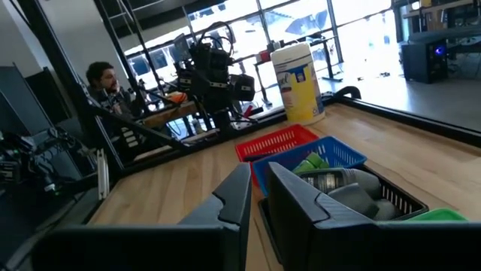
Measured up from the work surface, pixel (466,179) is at 0.0cm.
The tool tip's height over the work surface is 19.6cm.
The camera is 25.2cm above the work surface.
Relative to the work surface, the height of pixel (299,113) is 3.4cm.
